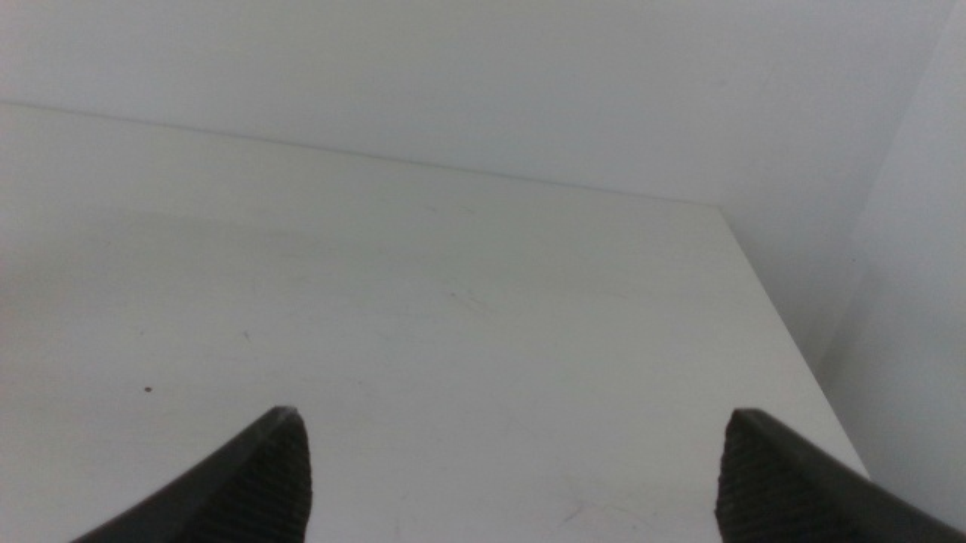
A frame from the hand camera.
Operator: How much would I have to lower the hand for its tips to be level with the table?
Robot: Roughly 166 millimeters.
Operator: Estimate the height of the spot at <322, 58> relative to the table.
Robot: Roughly 83 millimeters.
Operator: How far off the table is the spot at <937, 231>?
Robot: Roughly 55 millimeters.
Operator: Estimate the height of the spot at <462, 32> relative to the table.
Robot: Roughly 125 millimeters.
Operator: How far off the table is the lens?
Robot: Roughly 251 millimeters.
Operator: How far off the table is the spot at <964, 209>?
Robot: Roughly 82 millimeters.
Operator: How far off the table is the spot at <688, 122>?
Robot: Roughly 78 millimeters.
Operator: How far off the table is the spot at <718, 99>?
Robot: Roughly 103 millimeters.
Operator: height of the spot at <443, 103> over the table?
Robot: Roughly 59 millimeters.
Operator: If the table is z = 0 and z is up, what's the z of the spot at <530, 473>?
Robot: Roughly 0 millimeters.
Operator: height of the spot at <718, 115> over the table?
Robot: Roughly 89 millimeters.
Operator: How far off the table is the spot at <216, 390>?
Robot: Roughly 0 millimeters.
